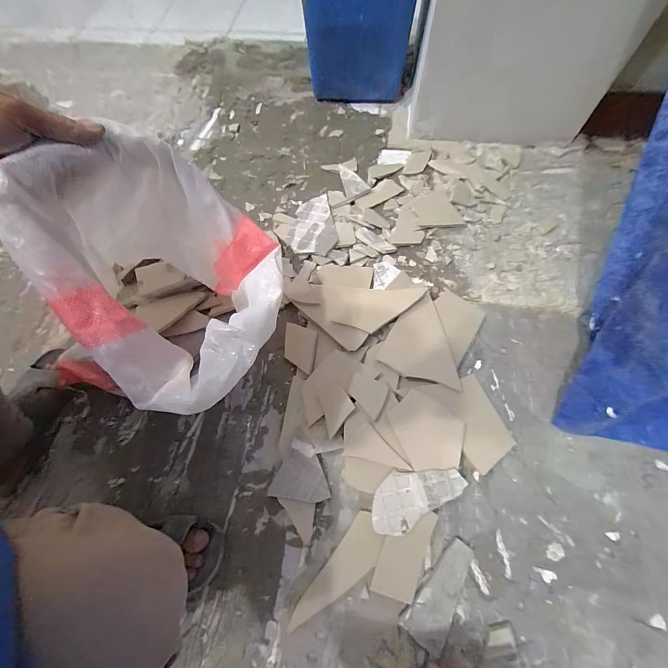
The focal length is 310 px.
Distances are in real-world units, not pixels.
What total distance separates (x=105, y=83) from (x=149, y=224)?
1049 mm

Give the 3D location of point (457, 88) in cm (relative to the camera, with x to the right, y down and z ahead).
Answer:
(29.5, -58.6, 73.0)

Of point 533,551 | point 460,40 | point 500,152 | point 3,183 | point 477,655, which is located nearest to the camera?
point 3,183

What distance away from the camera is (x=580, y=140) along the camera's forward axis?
829mm

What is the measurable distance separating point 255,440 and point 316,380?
0.528 ft

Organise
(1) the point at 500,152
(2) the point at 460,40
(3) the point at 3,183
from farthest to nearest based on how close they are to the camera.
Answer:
1. (1) the point at 500,152
2. (2) the point at 460,40
3. (3) the point at 3,183

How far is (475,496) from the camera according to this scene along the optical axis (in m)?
0.527

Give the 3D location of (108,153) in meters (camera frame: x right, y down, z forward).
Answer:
(-0.249, -0.200, 0.337)

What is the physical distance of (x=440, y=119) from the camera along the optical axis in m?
0.802

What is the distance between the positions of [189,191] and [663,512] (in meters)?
0.858

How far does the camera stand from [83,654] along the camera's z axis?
18.2 centimetres

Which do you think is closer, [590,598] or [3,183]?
[3,183]

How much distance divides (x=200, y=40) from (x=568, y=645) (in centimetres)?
190.5

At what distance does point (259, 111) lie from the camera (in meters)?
1.007

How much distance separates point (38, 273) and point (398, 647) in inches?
26.26

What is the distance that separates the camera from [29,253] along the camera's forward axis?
0.300m

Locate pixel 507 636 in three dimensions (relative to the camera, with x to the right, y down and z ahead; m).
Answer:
(0.254, 0.443, 0.447)

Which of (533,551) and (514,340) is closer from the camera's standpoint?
(533,551)

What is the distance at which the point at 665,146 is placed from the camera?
0.448 metres

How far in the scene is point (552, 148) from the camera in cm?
82.0

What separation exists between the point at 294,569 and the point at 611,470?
555 millimetres

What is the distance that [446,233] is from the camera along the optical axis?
2.427ft

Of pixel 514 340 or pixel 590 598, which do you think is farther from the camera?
pixel 514 340
